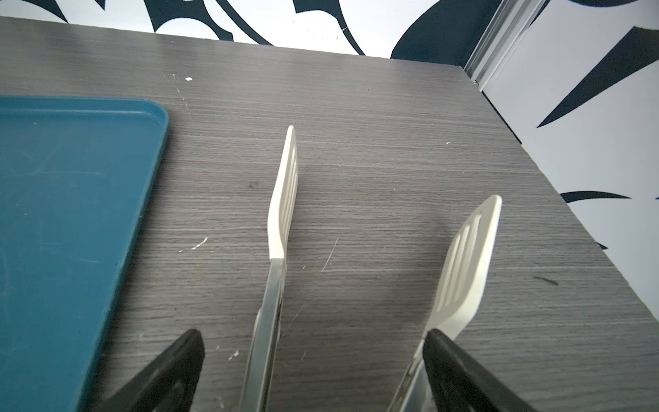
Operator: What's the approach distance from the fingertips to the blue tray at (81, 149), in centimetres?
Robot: 13.0 cm.
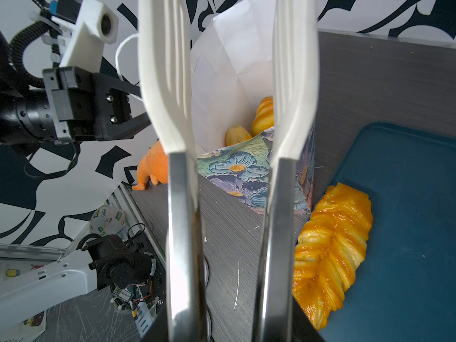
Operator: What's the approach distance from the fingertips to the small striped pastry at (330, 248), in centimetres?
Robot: 16.0 cm.
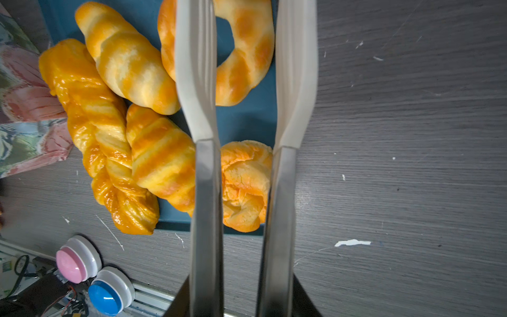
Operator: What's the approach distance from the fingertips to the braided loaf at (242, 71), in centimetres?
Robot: 10.2 cm.
